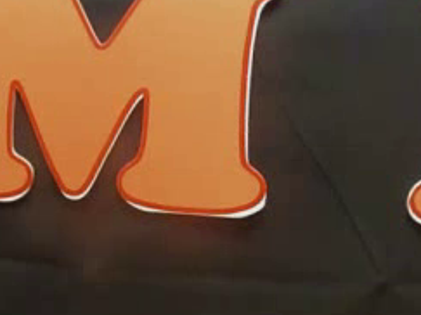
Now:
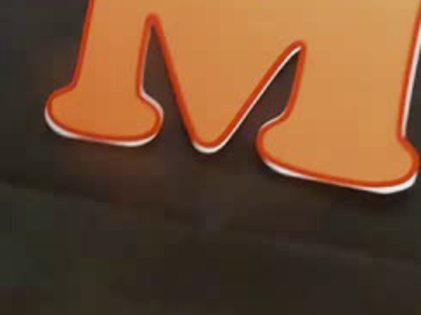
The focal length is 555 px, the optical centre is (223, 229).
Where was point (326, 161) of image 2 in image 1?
[180, 195]
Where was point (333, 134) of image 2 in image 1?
[182, 169]
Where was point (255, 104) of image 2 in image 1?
[111, 150]
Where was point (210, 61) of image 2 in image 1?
[68, 116]
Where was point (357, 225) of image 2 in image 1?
[224, 252]
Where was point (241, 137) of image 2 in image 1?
[103, 182]
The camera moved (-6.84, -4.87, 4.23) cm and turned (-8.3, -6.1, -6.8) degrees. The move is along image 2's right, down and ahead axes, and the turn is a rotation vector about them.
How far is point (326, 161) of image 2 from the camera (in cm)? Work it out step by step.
In image 1: (180, 195)
Lens distortion: too large to triangulate
Depth by eye ≈ 50.3 cm
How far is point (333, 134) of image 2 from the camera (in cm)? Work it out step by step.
In image 1: (182, 169)
Lens distortion: too large to triangulate
Depth by eye ≈ 49.0 cm
